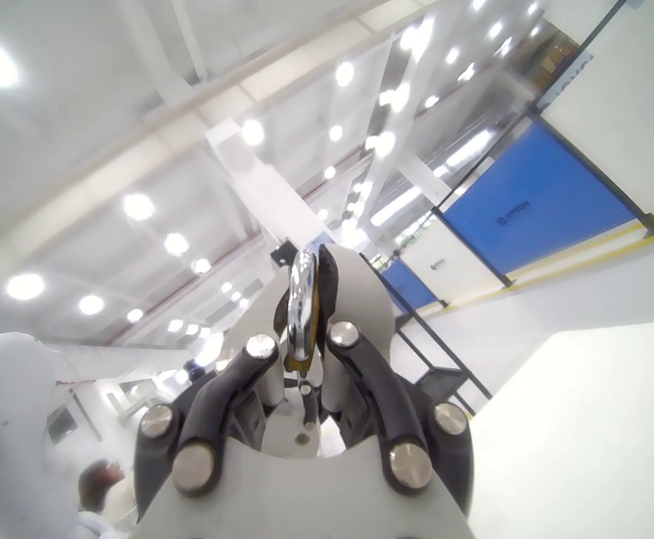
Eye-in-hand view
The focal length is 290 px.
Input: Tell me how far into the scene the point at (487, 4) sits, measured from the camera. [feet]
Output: 13.7 ft.
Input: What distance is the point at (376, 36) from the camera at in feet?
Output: 10.9 ft.
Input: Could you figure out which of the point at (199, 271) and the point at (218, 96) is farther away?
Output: The point at (199, 271).
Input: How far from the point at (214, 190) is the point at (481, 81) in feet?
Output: 17.8 ft.
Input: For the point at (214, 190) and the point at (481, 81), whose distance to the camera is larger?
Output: The point at (481, 81).
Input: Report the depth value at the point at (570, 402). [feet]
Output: 1.4 ft.
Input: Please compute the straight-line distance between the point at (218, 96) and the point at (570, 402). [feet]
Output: 12.0 ft.
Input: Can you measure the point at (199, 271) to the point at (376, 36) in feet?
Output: 14.7 ft.
